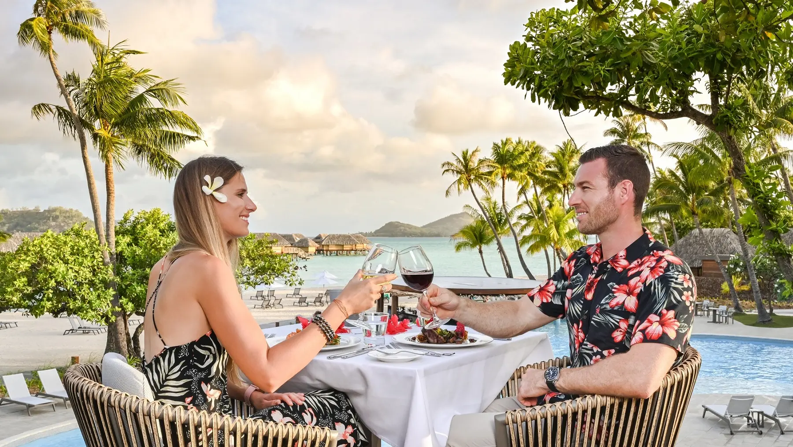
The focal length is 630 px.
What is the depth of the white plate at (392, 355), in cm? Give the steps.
Endpoints: (368, 355), (423, 355)
Actual span ≈ 22.4 cm
Span in the image = 423 - 368 = 55 px
Distance = focal length · actual span / span in the image = 630 · 22.4 / 55 = 256.6 cm
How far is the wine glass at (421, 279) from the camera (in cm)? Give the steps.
Endpoints: (406, 248), (440, 326)
Actual span ≈ 30.7 cm
Span in the image = √((440 - 406)² + (326 - 248)²) = 85 px
Distance = focal length · actual span / span in the image = 630 · 30.7 / 85 = 227.5 cm
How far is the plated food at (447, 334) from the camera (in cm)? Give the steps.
Endpoints: (416, 340), (476, 339)
Actual span ≈ 27.8 cm
Span in the image = √((476 - 416)² + (340 - 339)²) = 60 px
Distance = focal length · actual span / span in the image = 630 · 27.8 / 60 = 291.9 cm
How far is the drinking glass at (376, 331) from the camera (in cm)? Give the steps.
Endpoints: (374, 312), (374, 345)
Actual span ≈ 17.6 cm
Span in the image = 345 - 312 = 33 px
Distance = focal length · actual span / span in the image = 630 · 17.6 / 33 = 336.0 cm
